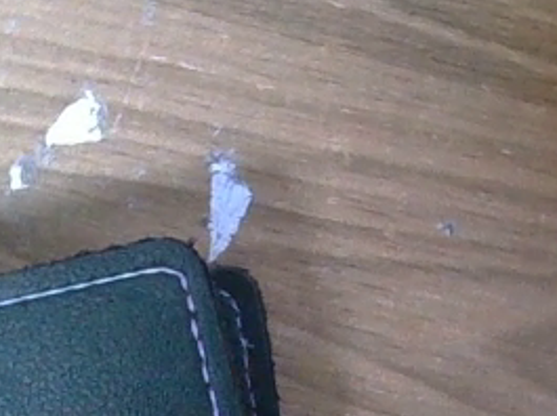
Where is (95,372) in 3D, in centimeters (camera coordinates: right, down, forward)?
(-2.3, 2.1, 10.2)

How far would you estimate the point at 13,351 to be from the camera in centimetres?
10.3

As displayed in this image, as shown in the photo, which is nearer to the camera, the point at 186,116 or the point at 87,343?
the point at 87,343

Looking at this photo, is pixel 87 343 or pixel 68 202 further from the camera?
pixel 68 202

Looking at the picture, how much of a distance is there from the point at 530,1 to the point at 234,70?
43 mm

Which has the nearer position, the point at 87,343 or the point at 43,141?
the point at 87,343

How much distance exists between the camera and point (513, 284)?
0.12m

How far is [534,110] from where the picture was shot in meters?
0.12

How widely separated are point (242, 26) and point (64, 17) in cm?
2.5

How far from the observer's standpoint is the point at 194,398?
10.1cm

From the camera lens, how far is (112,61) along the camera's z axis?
0.404ft

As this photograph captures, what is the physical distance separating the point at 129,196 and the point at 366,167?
0.04 meters

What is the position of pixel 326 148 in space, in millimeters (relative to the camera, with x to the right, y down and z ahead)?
(7, -8, 121)

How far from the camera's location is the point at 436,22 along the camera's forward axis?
12.0 centimetres

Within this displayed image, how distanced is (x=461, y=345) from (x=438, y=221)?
0.02 metres

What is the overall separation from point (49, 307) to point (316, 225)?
0.132 feet

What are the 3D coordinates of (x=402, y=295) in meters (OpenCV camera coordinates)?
(0.018, 0.013, 0.121)

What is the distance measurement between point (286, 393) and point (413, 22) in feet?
0.19

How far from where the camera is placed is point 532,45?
0.12 metres

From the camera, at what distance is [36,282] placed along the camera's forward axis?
0.10 m

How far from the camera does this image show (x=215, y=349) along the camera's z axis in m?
0.10
